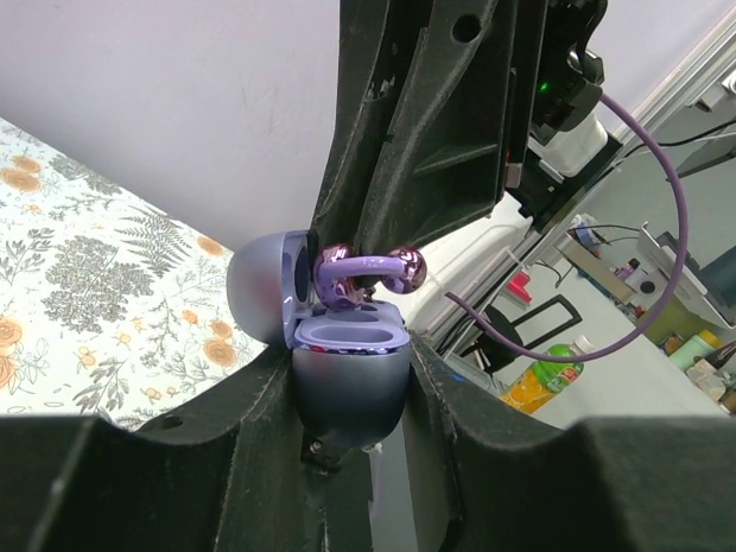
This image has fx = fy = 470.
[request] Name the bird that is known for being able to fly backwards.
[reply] The hummingbird is known for being able to fly backwards.
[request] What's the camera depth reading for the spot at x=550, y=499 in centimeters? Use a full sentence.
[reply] The camera sees the spot at x=550, y=499 at a depth of 4.2 cm.
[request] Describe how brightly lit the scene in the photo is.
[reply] The scene is brightly and fairly evenly lit, though the black gripper parts look dark.
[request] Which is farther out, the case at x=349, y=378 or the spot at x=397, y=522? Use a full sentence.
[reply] From the camera's viewpoint, the farther of the case at x=349, y=378 and the spot at x=397, y=522 is the spot at x=397, y=522.
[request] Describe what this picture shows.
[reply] A black gripper is holding an open, shiny purple-blue case with a metallic purple item in it, with a floral-patterned surface on the left and a cluttered room with a bottle on the right.
